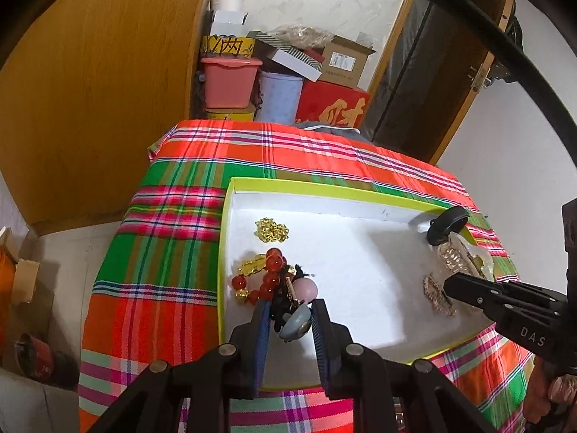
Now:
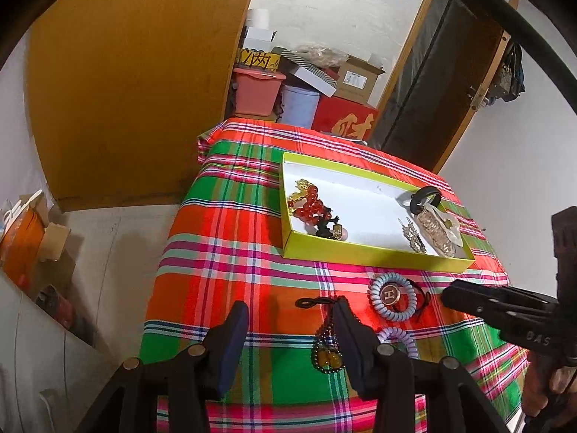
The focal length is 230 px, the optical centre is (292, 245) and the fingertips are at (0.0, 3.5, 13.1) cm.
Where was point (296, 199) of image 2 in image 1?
[249, 272]
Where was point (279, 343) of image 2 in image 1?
out of view
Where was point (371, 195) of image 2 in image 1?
[373, 224]
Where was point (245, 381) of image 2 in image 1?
out of view
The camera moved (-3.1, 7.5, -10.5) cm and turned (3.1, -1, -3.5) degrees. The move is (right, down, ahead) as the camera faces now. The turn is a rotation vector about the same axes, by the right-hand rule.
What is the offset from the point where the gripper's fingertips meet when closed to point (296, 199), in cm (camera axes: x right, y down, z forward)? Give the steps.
Same point in image 1: (249, 272)
Lens distortion: small
With the camera's turn undone = (249, 272) rotated by (-3.1, 1, 3.5) degrees = (251, 282)
Shift in y = 282 − 199 = 83 px
Pixels from centre = 282 − 245 = 37 px
Depth = (focal length × move down − pixels from centre × move ahead) / shift = (230 × 7.5 − 37 × (-10.5)) / 83 = (1725 − (-388.5)) / 83 = 2113.5 / 83 = 25.5 cm
Right of the camera ≈ 0.5 cm
Down from the camera ≈ -5.3 cm
From the fingertips = (right, down, depth) − fingertips = (0.5, -5.3, 25.5) − (0.0, 3.5, 13.1) = (0.5, -8.8, 12.4) cm
Between the fingers? no
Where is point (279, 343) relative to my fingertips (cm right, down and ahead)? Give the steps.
Same point in image 1: out of view, so can't triangulate
Depth by eye ≈ 15.8 cm
Right of the camera ≈ -1.0 cm
Down from the camera ≈ 7.2 cm
From the fingertips = (right, down, depth) − fingertips = (-1.0, 7.2, 15.8) − (0.0, 3.5, 13.1) = (-1.0, 3.7, 2.7) cm
Between the fingers? no
